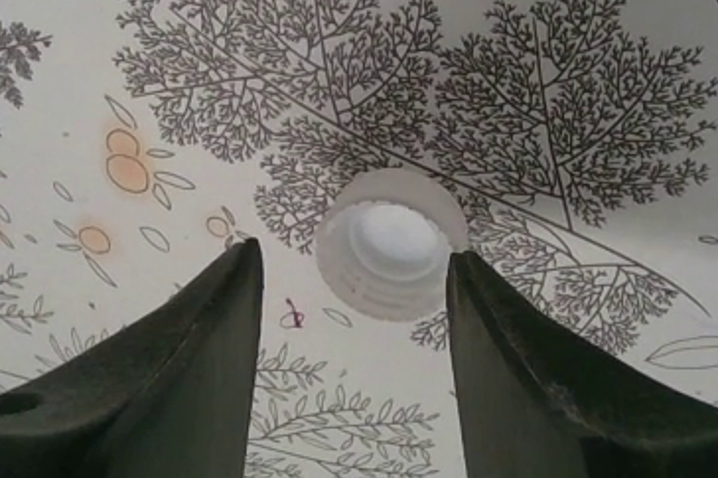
distance gripper fingertips→the white cap at 393,243?
0.6 in

